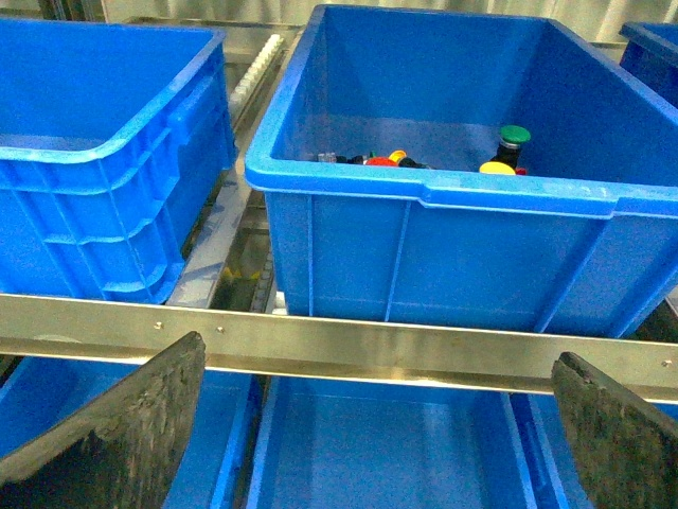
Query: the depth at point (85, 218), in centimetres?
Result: Around 32.7 cm.
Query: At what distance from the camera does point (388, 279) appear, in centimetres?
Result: Around 34.8 cm.
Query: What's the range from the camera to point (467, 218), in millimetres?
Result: Around 295 mm.
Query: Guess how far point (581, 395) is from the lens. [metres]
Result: Around 0.088 m.
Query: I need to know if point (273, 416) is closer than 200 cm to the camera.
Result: Yes.
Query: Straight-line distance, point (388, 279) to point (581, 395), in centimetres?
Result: Around 26.0 cm.
